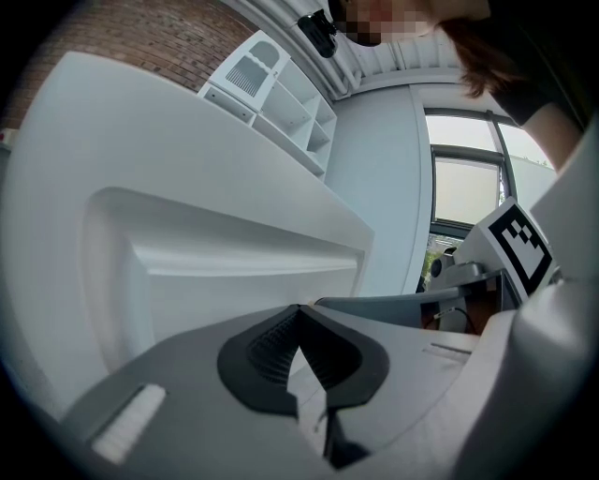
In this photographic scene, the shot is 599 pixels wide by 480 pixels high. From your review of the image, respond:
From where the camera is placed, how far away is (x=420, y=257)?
0.85 metres

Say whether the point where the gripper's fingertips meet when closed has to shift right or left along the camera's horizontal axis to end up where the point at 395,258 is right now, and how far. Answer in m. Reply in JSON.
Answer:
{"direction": "right", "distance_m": 0.734}

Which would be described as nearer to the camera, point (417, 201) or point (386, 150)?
point (417, 201)

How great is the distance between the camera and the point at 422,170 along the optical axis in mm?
908

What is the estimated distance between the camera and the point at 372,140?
3.964ft

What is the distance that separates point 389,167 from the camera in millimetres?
1086

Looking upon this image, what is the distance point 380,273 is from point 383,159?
3.401 ft

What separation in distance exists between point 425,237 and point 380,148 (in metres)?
0.94

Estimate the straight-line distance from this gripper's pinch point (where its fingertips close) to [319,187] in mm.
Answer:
98

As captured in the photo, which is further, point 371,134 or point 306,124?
point 371,134

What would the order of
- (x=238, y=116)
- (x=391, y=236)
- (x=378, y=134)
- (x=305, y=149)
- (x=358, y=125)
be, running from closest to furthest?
(x=238, y=116)
(x=305, y=149)
(x=391, y=236)
(x=378, y=134)
(x=358, y=125)

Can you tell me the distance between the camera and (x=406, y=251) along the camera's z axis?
0.93m

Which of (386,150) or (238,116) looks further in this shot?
(386,150)

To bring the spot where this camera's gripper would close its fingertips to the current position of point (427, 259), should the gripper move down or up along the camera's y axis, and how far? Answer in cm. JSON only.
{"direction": "down", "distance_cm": 13.0}

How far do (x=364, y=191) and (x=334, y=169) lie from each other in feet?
1.47

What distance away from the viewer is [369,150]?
1.22 m

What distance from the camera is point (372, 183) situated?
1171 mm

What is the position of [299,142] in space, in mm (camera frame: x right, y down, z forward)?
(-7, -709, 935)

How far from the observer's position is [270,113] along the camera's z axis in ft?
2.87

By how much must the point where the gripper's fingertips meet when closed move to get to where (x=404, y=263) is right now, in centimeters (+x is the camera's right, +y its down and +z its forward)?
(79.0, 14.8, 81.5)

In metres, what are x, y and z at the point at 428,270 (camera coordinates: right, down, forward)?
(1.068, 0.275, 0.925)

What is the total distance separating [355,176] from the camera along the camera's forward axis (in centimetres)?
127.7

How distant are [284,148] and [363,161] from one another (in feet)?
2.73

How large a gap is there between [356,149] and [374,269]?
1.22 meters

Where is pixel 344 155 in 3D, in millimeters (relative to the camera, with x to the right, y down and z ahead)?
(489, -896, 1376)

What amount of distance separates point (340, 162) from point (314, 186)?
5.082ft

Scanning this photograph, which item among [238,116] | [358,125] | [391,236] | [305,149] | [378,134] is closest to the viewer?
[238,116]
